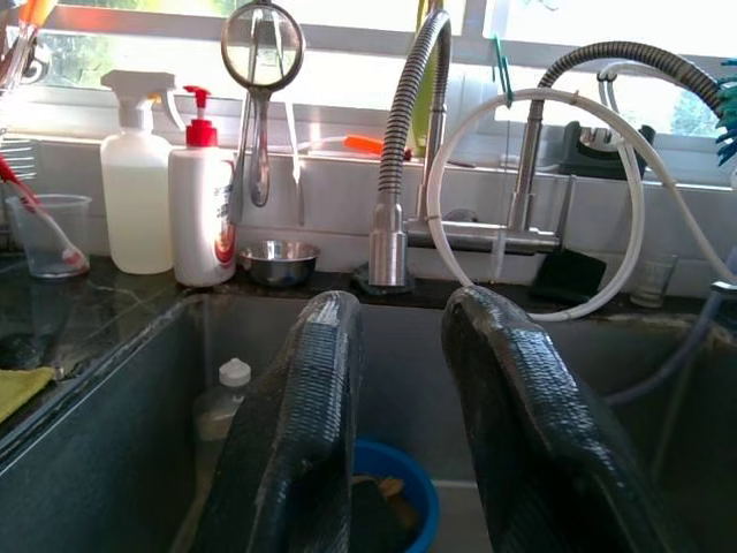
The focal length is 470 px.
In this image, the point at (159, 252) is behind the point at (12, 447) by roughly 0.231 meters.
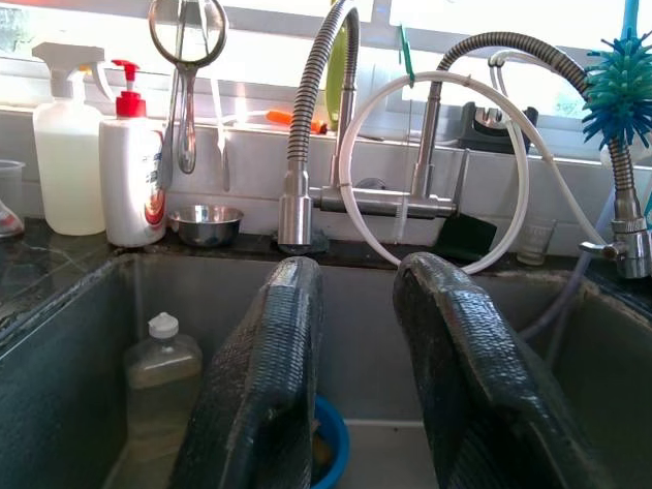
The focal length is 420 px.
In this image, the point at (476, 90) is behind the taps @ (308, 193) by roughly 0.151 meters.
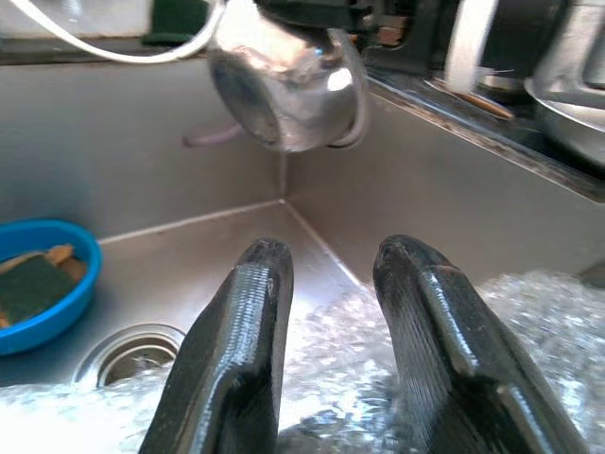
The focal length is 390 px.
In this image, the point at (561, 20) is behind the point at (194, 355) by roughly 0.047 meters.
